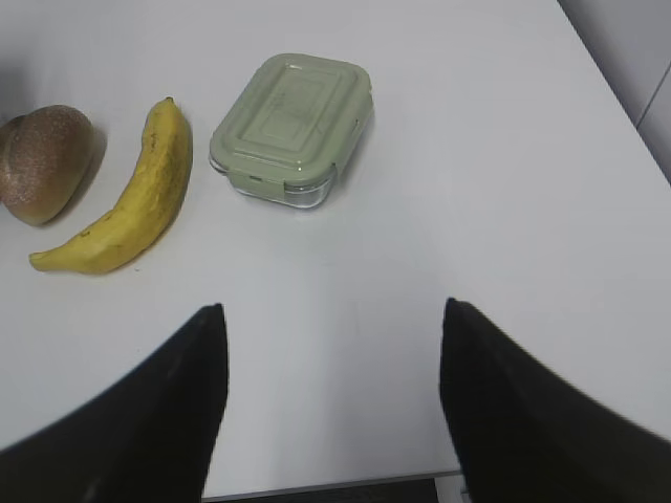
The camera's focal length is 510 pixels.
Please verify whether the lens is less than 100 centimetres from the point at (186,57). Return a boolean.
True
If you stretched a string from the lunch box seen at (295,126) straight to the point at (242,124), how long would it be? A rough figure will do.
4 centimetres.
the depth at the lunch box seen at (295,126)? A rough figure will do.
40 centimetres.
Could you tell me how far apart the point at (186,57) and the point at (247,115) really are? A rough figure will do.
20 centimetres.
